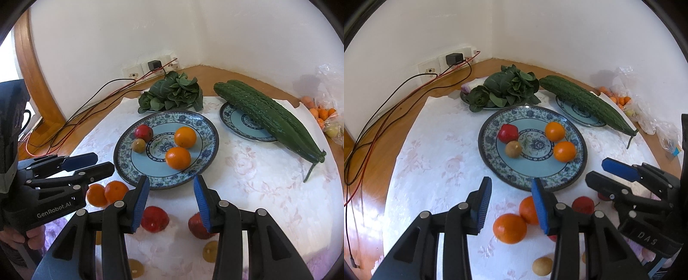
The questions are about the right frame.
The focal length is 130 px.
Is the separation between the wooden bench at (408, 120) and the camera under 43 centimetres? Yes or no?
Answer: yes
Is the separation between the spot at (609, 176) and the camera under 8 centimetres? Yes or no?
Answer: no
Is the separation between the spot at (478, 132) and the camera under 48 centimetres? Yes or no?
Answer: yes
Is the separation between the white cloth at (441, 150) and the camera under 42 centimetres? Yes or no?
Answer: yes
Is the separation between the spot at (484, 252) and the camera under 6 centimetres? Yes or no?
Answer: no
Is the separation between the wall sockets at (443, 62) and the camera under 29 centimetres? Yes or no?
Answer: no
